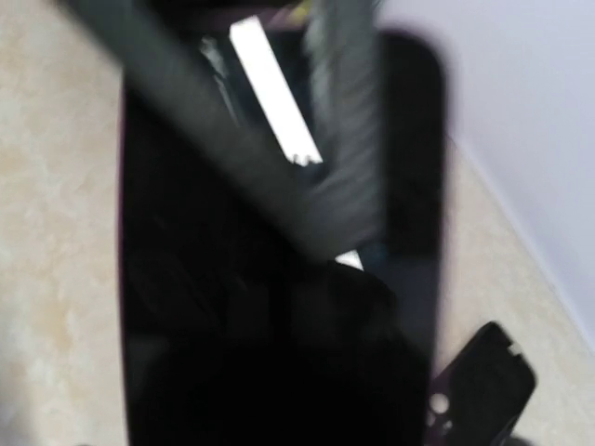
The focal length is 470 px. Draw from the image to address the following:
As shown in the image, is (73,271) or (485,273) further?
(485,273)

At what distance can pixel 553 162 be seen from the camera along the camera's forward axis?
1.811 feet

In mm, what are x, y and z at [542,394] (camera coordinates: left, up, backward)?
(-237, -162, -405)

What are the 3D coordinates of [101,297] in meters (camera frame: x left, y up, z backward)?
(0.113, -0.044, -0.268)

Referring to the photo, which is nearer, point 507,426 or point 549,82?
point 507,426

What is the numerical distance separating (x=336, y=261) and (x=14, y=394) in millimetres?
209

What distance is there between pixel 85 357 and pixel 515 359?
1.178ft

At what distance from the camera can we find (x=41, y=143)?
30.9cm

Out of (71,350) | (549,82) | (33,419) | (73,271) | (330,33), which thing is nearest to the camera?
(330,33)

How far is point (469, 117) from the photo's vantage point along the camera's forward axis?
0.646 m

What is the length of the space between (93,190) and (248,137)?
0.847 ft

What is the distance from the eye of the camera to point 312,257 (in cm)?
9.3

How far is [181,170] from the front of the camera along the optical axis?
9.1 cm

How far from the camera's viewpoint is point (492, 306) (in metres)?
0.446

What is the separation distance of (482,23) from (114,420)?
65.4 centimetres

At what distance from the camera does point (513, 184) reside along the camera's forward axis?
599 millimetres

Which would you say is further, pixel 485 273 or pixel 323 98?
pixel 485 273

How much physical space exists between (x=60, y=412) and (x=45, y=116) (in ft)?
0.705

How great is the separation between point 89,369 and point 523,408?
0.344 metres

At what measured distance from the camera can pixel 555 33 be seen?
0.533 m

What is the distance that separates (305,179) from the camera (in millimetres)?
87

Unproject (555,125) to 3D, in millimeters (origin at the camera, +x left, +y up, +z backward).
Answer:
(-332, 123, -547)

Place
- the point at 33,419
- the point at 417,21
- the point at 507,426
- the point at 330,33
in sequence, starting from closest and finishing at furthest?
the point at 330,33 < the point at 33,419 < the point at 507,426 < the point at 417,21
